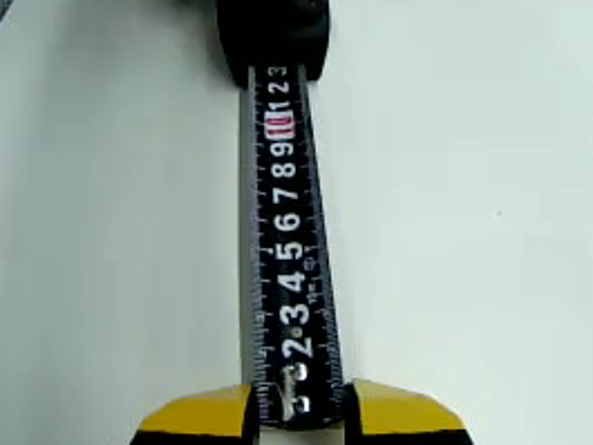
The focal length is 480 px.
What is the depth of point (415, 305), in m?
0.139
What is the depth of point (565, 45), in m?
0.212
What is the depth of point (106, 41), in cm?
22.4
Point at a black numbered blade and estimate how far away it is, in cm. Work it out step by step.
Pixel: (292, 287)
Edge pixels: (252, 250), (325, 245)
Span in pixels = sqrt((325 - 252)^2 + (250 - 245)^2) = 73 px
Physical span: about 2.2 cm
Distance = focal length * physical span / span in pixels = 480 * 2.2 / 73 = 14.5 cm
